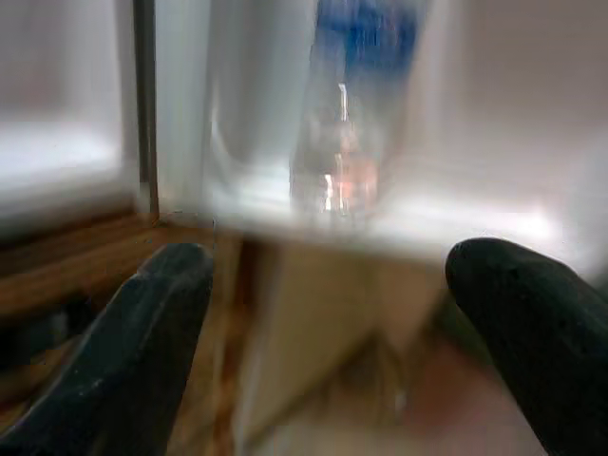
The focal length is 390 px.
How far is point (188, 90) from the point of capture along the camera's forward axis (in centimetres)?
21.4

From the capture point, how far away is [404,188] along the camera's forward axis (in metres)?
0.278

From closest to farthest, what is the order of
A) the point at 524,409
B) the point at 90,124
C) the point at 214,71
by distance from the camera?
the point at 524,409
the point at 214,71
the point at 90,124

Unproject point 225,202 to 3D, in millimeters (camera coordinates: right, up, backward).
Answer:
(-50, 13, -243)

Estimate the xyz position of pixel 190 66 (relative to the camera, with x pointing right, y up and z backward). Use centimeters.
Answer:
(-6.2, 8.5, -20.7)

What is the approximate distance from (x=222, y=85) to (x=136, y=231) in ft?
0.561

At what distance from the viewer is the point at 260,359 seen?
568mm

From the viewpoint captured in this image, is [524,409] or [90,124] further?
[90,124]

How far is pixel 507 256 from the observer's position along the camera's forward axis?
81 mm

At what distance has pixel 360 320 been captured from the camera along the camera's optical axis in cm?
83.1

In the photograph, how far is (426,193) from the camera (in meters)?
0.282

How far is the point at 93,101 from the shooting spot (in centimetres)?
30.7

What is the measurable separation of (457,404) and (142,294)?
101.0cm

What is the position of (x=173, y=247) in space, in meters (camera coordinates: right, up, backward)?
(-0.030, -0.005, -0.089)

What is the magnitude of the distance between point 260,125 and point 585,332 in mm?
223

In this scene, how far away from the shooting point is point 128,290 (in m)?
0.071

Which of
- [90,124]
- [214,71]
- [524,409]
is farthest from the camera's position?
[90,124]

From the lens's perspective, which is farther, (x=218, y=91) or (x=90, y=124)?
(x=90, y=124)

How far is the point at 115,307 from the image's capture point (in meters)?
0.067

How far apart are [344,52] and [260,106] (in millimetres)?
69

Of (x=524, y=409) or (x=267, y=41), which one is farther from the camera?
(x=267, y=41)

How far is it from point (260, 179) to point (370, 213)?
7.6cm

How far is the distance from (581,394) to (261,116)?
22.7 centimetres
